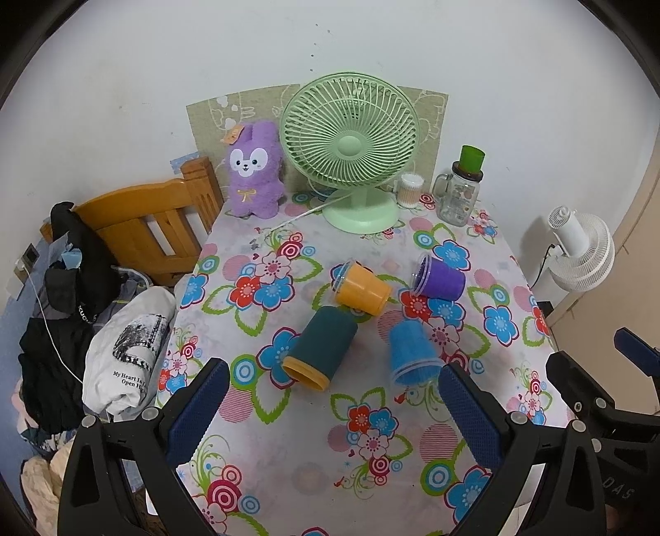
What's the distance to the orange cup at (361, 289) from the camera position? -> ~36.3 centimeters
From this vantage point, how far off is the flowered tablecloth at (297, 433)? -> ~29.4 centimeters
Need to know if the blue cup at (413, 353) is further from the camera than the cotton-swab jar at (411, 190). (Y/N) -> N
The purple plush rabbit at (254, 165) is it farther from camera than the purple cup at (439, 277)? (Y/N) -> Y
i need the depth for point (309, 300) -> ~42.2 centimeters
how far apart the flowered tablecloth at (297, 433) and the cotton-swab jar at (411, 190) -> ~53.1 centimeters
